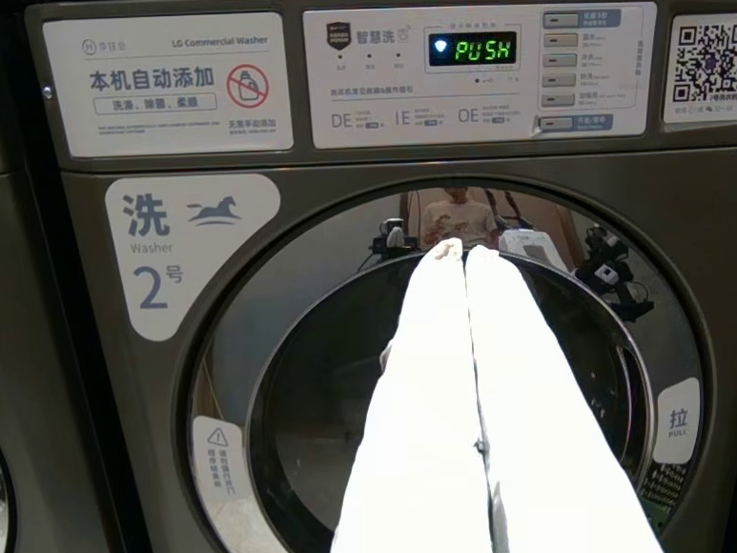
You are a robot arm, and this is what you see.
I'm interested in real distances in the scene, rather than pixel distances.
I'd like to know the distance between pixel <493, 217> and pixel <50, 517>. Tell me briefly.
58cm or so.

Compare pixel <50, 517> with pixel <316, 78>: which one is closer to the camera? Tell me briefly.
Pixel <316, 78>, I think.

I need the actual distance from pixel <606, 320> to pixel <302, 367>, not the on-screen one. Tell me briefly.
About 30cm, straight-line.

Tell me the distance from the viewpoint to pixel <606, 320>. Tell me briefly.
Approximately 60cm.

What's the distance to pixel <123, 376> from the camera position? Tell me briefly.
62cm, roughly.

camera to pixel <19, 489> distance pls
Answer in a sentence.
That's 68cm.

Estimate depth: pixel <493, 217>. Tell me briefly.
56cm.

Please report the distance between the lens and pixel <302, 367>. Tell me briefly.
61cm or so.

